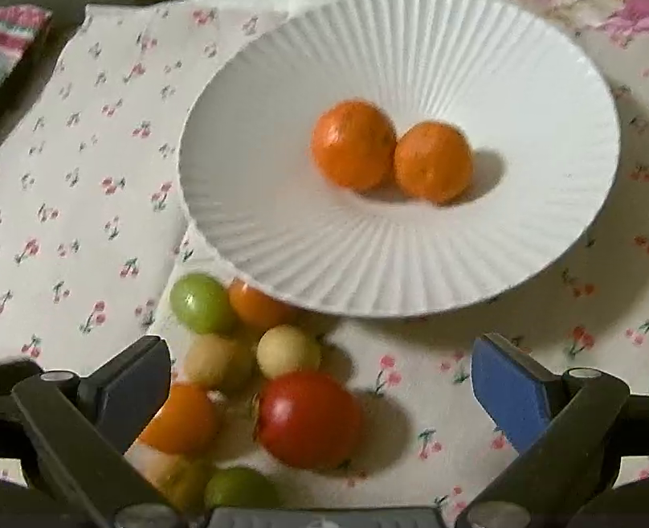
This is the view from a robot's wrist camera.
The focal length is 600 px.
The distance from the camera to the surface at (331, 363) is 25.9 cm.
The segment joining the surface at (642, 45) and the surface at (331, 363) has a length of 28.5 cm.
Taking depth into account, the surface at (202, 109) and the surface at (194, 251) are 7.5 cm apart.
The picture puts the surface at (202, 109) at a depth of 30.2 cm.
